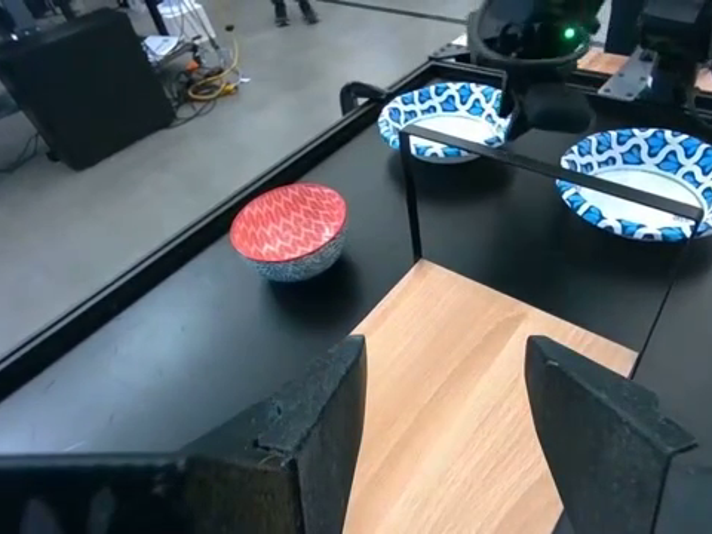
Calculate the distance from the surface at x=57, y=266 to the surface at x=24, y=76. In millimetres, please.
997 millimetres.
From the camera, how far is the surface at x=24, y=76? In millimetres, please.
2478 millimetres.
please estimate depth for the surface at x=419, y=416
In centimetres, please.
34.6 centimetres.
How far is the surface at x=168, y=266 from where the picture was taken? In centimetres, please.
57.2 centimetres.
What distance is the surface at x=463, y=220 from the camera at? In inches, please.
21.2 inches.
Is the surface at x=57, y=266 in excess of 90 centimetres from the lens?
Yes.
